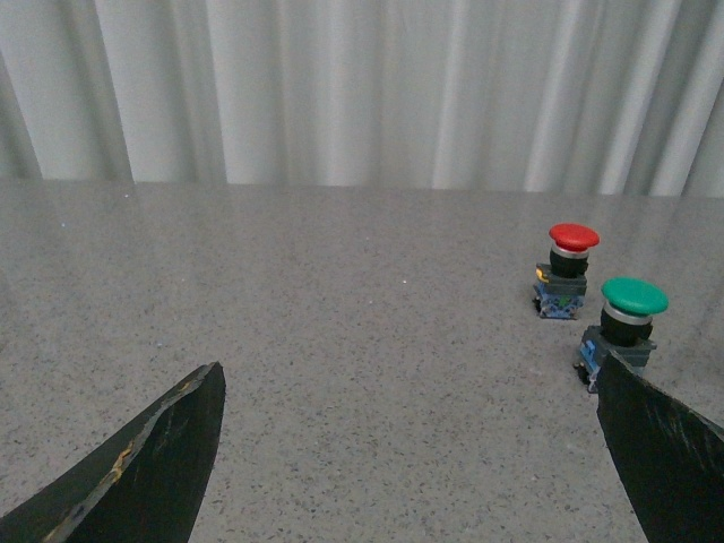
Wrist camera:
Question: Does the red button at (574, 238) sit beyond the 50 centimeters mark from the camera?
Answer: no

Question: Does the green button at (634, 298) sit beyond the 20 centimeters mark from the camera?
Answer: yes

Question: Does the surface at (601, 394) sit beyond the 20 centimeters mark from the camera?
Answer: no

Question: Does the surface at (672, 457) sit beyond the 5.1 centimeters mark from the camera?
Answer: yes

Question: Does the surface at (414, 85) sit beyond the 110 centimeters mark from the camera?
Answer: no

Question: Does the surface at (98, 91) sit beyond the 50 centimeters mark from the camera?
Answer: yes

Question: Give the depth of the surface at (631, 183) relative to the camera. [centimetres]
Answer: 69.0

Question: Which of the two, the surface at (222, 63) or the surface at (339, 286), is further from the camera?
Answer: surface at (222, 63)

